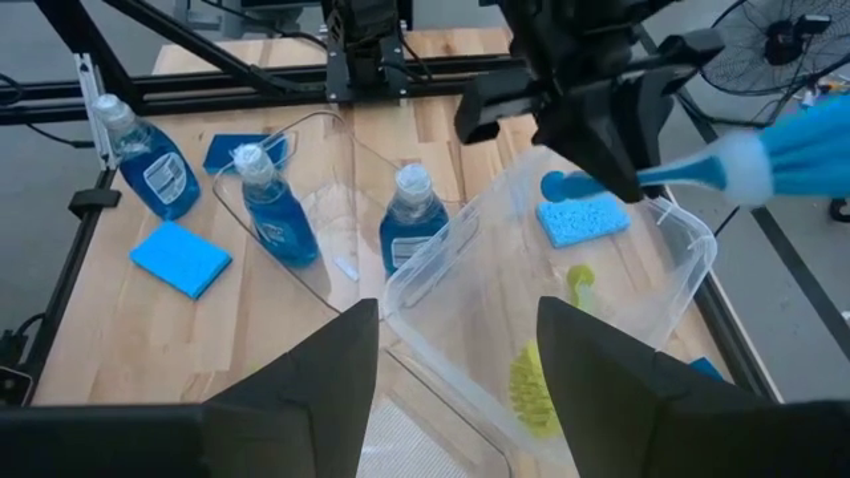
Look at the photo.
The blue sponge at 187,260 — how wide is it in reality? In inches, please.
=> 2.5 inches, roughly.
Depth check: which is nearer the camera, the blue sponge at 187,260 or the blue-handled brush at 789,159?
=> Should be the blue-handled brush.
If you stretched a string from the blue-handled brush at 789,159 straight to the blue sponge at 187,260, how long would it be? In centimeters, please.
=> Just about 54.5 centimeters.
